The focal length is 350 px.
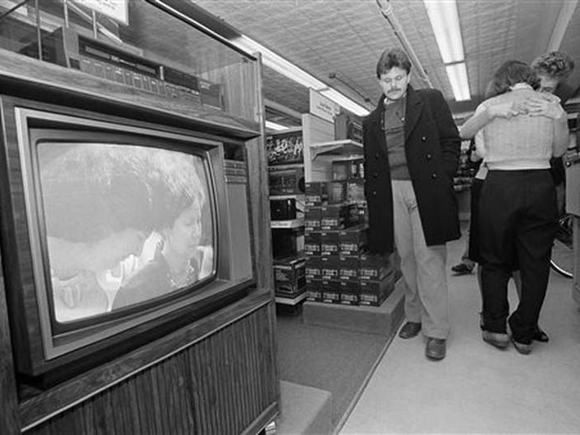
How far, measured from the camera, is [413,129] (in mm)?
1718

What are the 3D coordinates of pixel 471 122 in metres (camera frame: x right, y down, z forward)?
(0.94, -0.49, 1.78)

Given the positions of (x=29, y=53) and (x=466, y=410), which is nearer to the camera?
(x=29, y=53)

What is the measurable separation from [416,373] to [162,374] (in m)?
1.33

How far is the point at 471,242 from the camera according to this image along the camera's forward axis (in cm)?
191

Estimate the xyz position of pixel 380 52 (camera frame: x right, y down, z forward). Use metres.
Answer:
(1.29, -2.35, 4.92)

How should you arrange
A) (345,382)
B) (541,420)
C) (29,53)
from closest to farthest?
(29,53), (541,420), (345,382)

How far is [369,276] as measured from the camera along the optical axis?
2222mm

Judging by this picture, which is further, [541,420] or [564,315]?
[564,315]

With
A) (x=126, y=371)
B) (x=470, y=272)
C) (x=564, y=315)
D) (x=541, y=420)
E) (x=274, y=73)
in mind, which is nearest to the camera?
(x=126, y=371)

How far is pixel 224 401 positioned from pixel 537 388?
1357 millimetres

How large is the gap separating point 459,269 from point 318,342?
202 centimetres

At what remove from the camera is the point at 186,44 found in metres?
1.10

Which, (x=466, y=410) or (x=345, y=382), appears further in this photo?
(x=345, y=382)

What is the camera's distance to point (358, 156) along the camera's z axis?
3194 mm

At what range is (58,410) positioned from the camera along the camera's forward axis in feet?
1.76

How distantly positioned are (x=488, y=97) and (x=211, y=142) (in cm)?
164

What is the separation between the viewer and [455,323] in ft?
7.16

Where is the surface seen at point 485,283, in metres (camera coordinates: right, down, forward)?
(1.02, 0.34, 1.79)

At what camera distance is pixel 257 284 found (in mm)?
1030

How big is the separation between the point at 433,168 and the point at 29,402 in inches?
66.3

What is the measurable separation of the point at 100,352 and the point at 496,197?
68.6 inches

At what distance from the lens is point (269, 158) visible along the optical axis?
2.93 meters
